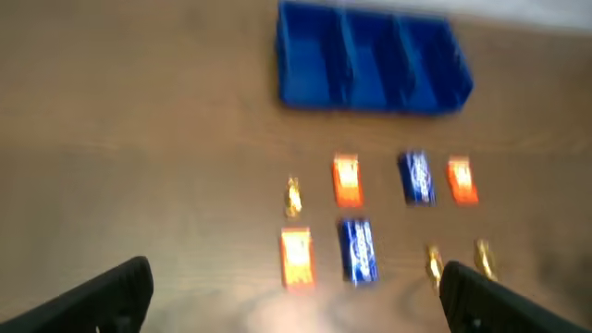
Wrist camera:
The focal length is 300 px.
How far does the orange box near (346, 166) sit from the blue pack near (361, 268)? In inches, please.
5.7
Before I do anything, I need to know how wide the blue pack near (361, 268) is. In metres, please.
0.041
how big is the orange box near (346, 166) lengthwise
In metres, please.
0.079
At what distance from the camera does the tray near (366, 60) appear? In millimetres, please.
543
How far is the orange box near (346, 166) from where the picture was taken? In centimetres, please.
44.7
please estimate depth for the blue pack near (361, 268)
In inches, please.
14.9
